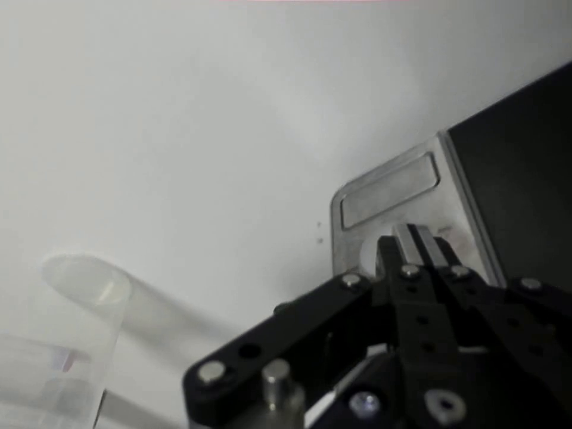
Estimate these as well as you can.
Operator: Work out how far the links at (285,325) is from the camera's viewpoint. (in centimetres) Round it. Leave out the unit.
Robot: 10
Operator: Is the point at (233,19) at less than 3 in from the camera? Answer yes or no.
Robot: no
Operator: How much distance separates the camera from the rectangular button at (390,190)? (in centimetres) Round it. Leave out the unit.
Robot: 22
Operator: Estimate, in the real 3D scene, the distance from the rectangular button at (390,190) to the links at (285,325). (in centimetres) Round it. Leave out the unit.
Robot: 14
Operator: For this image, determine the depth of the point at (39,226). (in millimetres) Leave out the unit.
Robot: 324
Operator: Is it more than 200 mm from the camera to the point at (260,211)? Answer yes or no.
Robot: yes
